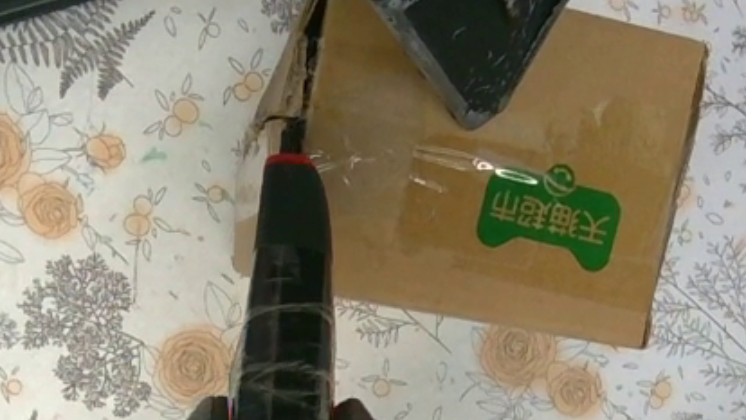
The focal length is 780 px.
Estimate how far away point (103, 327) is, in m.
0.394
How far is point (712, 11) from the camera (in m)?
0.412
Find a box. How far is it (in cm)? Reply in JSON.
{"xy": [500, 219], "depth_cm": 22.5}
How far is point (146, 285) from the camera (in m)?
0.394
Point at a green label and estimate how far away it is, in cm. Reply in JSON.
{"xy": [557, 213], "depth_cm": 22.7}
